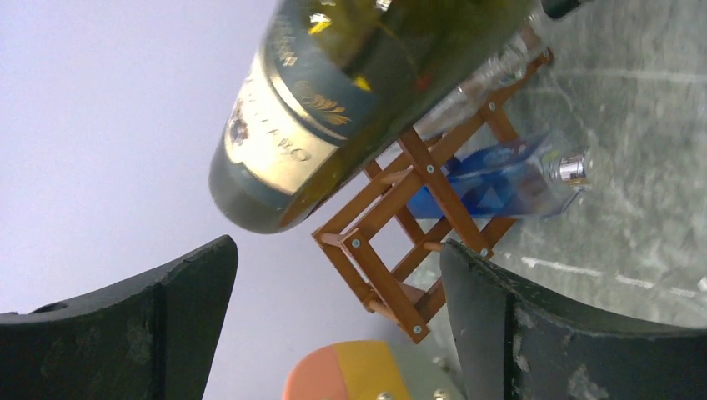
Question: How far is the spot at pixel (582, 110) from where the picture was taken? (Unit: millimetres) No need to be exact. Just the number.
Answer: 372

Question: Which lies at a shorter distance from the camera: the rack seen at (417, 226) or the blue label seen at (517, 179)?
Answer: blue label

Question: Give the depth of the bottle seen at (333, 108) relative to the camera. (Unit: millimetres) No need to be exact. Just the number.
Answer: 133

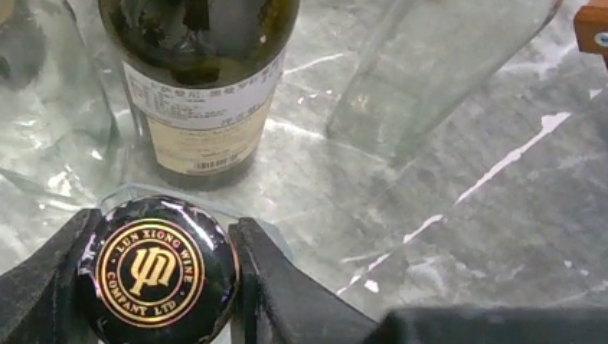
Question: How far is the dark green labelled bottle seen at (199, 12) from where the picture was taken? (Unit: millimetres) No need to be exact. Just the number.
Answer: 200

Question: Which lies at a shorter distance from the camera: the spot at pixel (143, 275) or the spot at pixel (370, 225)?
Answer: spot at pixel (143, 275)

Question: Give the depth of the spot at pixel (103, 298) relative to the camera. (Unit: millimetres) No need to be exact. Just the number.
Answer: 107

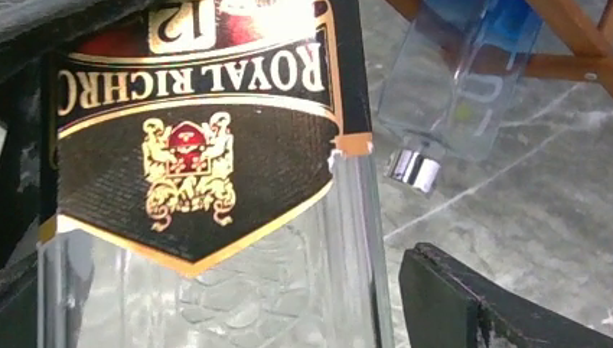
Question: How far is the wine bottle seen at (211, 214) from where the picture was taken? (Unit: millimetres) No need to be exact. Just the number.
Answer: 107

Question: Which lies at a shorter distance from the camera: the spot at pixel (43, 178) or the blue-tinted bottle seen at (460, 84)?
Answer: spot at pixel (43, 178)

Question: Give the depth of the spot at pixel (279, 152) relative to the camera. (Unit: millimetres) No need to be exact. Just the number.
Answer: 109

